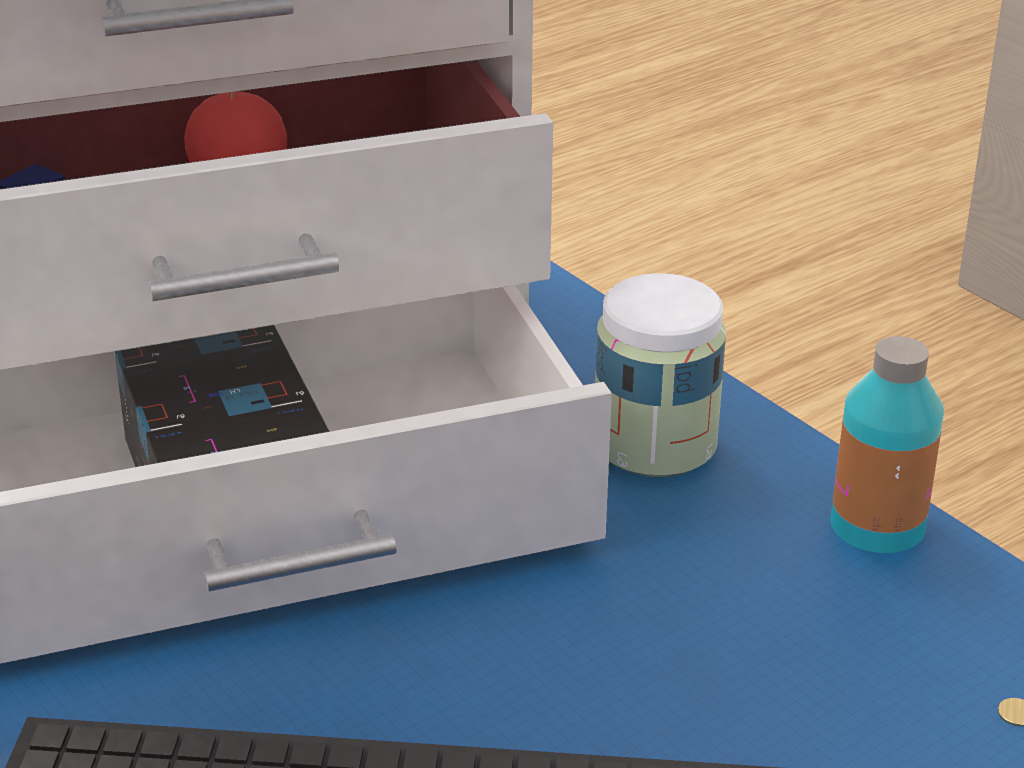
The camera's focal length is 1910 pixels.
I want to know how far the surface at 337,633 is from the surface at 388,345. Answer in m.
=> 0.256
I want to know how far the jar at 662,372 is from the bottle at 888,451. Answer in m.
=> 0.143
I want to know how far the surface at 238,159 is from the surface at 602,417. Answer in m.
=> 0.245
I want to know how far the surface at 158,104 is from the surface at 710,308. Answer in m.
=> 0.379
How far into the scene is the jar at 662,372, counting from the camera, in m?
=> 1.142
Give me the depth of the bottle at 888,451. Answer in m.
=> 1.090
